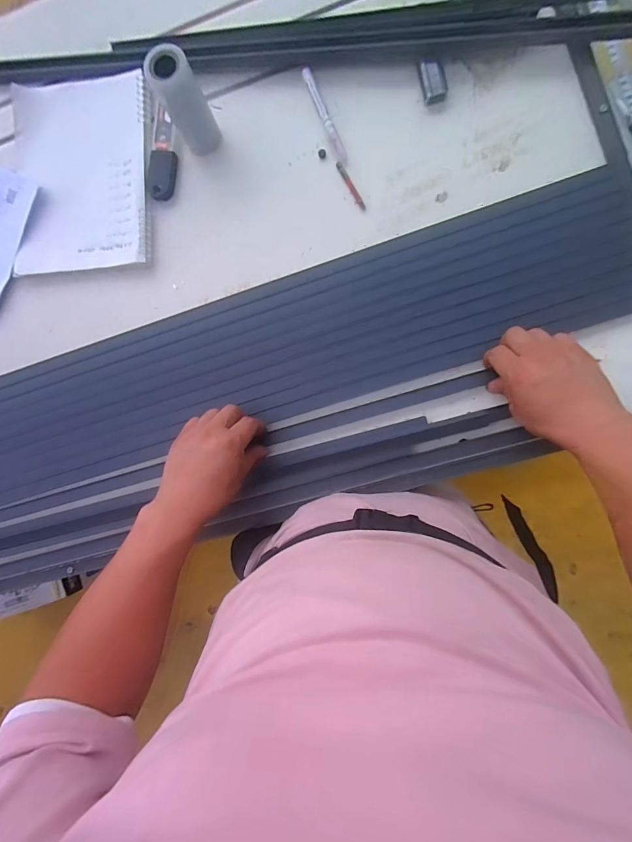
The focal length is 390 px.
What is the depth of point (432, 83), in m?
0.46
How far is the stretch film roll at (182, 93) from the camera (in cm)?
46.4
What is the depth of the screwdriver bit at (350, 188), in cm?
48.7
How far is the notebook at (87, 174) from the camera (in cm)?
51.6
